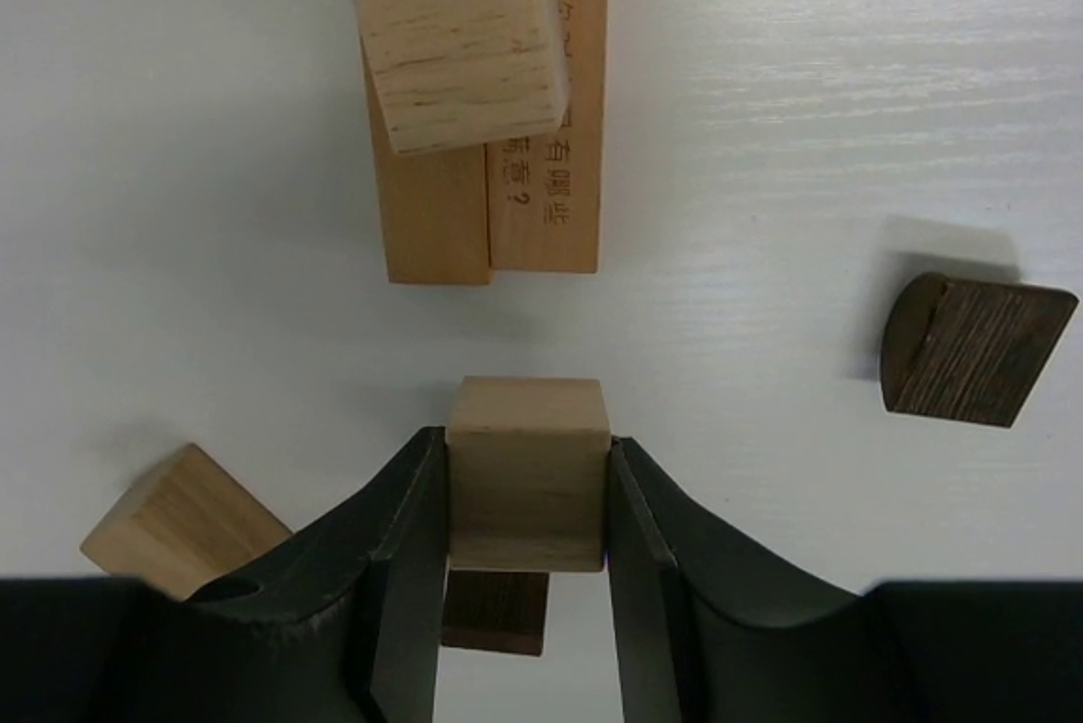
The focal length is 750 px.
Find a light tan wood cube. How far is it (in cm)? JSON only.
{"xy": [527, 438], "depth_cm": 13.5}
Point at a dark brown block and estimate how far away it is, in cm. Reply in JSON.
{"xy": [966, 348], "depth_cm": 16.3}
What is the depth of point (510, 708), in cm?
26.7
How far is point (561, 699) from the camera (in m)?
0.262
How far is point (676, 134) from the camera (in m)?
0.164
